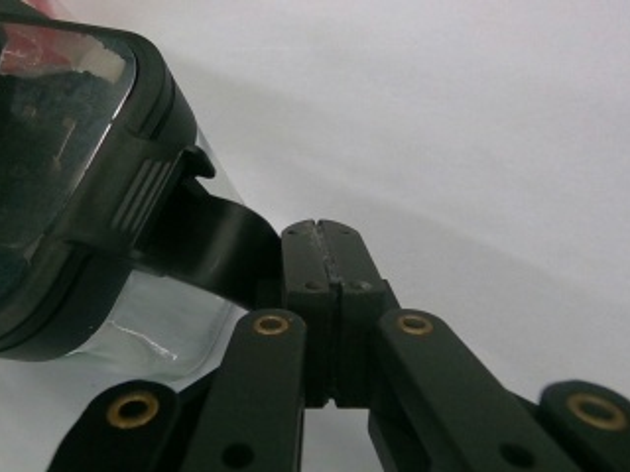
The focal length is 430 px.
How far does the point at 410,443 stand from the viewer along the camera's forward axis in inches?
2.51

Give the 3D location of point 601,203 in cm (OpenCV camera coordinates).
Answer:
(9.6, -1.1, 15.0)

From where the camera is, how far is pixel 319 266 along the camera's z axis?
85mm

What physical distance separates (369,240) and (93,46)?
105mm

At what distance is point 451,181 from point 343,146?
4.4cm

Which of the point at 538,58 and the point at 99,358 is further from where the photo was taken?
the point at 538,58

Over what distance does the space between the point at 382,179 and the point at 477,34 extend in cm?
8.0

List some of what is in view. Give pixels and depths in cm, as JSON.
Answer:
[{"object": "black handle", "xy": [205, 240], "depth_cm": 8.8}]

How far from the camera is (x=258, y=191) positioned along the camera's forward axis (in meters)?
0.172

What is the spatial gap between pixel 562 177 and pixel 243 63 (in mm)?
142

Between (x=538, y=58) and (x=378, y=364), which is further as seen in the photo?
(x=538, y=58)

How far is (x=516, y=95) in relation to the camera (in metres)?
0.172

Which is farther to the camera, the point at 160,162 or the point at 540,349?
the point at 540,349

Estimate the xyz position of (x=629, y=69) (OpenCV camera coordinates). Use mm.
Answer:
(117, -62, 168)

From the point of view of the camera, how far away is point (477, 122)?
0.556ft

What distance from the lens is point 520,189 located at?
0.156 meters

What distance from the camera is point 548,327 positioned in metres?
0.138

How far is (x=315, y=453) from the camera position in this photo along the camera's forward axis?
13.3cm
